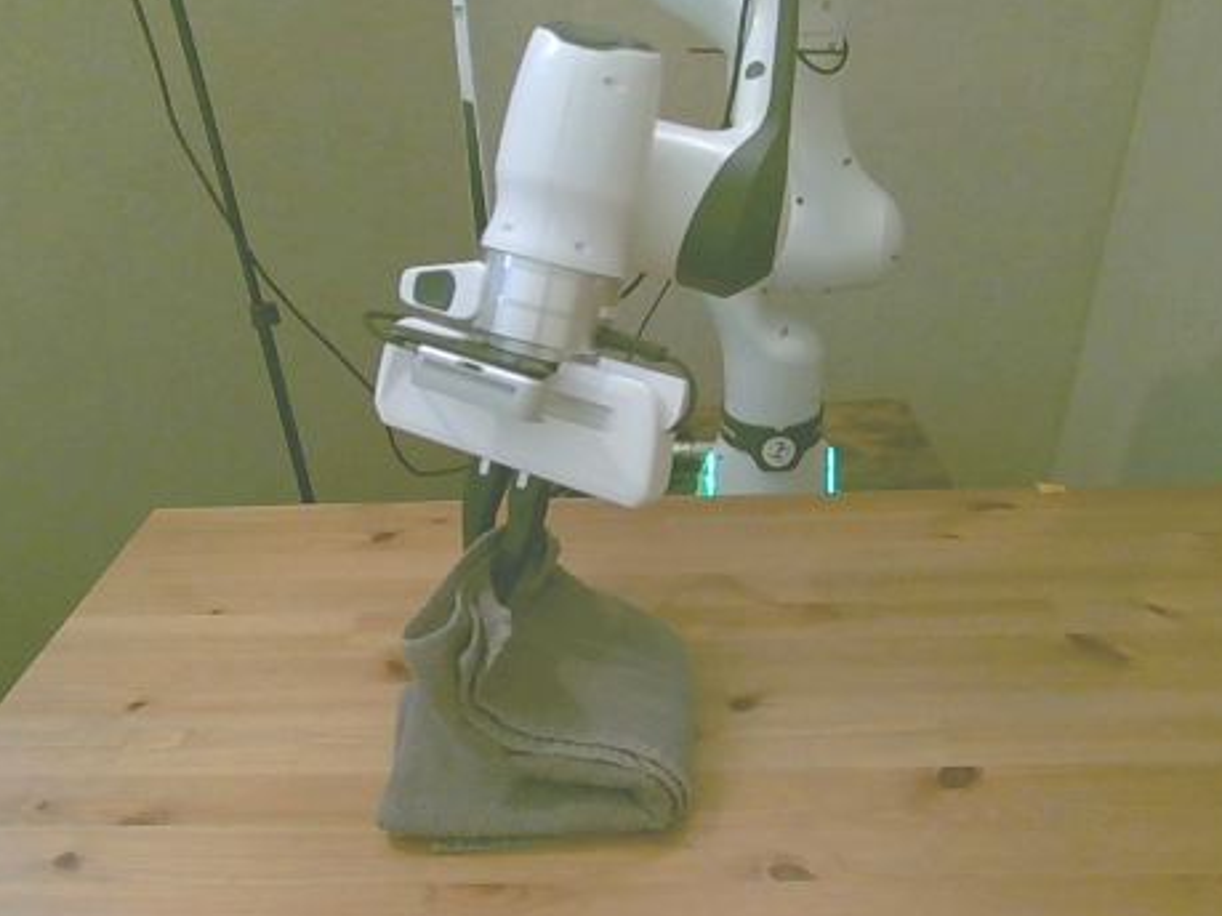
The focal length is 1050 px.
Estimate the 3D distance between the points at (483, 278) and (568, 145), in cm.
8.8
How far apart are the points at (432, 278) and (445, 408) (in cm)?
8.0
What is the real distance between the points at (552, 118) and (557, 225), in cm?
5.5
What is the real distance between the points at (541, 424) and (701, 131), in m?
0.214
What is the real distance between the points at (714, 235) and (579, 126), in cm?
12.0
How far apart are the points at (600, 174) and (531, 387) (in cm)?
12.9
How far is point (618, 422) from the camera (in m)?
0.613
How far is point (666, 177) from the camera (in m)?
0.644
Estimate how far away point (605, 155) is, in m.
0.573
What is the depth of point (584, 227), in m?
0.588
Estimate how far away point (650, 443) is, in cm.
60.9
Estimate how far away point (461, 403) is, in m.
0.654
